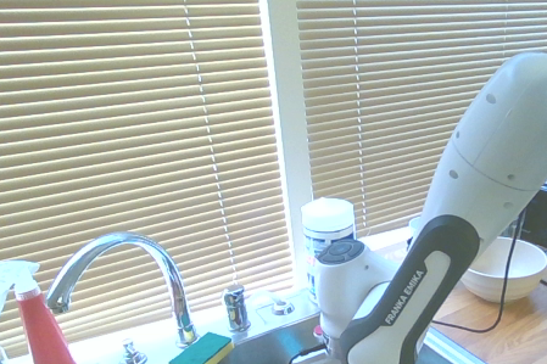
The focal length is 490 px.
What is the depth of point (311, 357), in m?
0.75
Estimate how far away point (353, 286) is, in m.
0.67
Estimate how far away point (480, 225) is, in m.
0.50
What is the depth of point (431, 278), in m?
0.52
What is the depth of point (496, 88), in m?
0.46
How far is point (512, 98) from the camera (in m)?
0.45
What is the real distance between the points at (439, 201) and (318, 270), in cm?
22.8
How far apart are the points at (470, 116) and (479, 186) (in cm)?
7.1
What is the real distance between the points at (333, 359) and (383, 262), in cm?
18.5
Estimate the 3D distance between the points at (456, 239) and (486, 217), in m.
0.04
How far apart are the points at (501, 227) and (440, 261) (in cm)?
7.5
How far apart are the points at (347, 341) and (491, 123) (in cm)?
30.5
